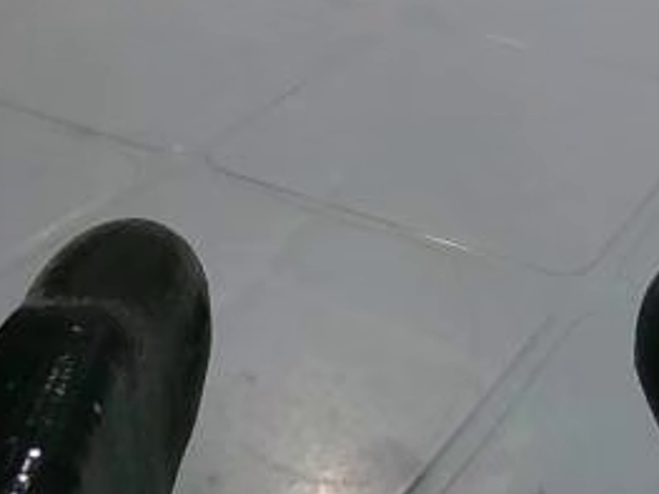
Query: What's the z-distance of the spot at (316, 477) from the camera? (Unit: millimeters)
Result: 183
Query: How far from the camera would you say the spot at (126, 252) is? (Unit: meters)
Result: 0.094
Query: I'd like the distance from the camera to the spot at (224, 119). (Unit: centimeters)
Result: 28.2
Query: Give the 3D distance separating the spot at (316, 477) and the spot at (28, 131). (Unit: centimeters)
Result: 14.2
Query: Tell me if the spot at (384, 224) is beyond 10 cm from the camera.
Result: yes
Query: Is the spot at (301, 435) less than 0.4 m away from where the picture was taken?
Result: yes
